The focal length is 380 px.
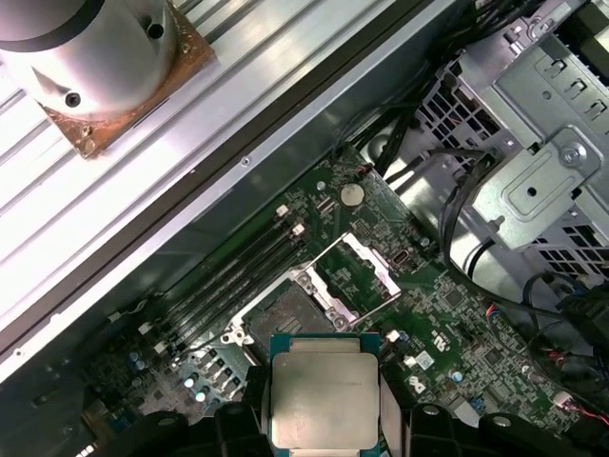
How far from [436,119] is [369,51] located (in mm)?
157

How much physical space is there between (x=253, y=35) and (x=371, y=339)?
1.027ft

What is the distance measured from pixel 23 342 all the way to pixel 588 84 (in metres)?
0.359

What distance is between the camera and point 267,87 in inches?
13.93

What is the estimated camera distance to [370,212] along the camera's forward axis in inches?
12.80

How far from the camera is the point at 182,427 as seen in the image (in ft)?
0.332

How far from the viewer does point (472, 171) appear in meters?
0.257

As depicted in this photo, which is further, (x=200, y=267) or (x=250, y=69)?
(x=250, y=69)

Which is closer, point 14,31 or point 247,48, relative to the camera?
point 14,31

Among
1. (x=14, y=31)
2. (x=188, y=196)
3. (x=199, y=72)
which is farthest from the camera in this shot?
(x=199, y=72)

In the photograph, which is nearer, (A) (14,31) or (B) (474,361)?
(A) (14,31)

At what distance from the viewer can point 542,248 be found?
0.318 m

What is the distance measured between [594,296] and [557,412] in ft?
0.395

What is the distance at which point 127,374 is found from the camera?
0.317m

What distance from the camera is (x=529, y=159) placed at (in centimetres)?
24.3

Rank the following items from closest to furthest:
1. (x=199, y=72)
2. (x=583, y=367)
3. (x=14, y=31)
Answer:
(x=14, y=31) → (x=583, y=367) → (x=199, y=72)

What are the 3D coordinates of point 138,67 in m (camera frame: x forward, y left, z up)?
(0.313, 0.137, 0.138)

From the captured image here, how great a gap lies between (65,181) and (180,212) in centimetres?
24.3

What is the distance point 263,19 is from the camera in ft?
1.178

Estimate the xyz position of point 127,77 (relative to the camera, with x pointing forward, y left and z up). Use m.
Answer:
(0.311, 0.145, 0.129)

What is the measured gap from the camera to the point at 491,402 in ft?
1.024

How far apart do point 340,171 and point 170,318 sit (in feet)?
0.626

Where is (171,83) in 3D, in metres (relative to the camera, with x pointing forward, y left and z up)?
(0.347, 0.121, 0.138)
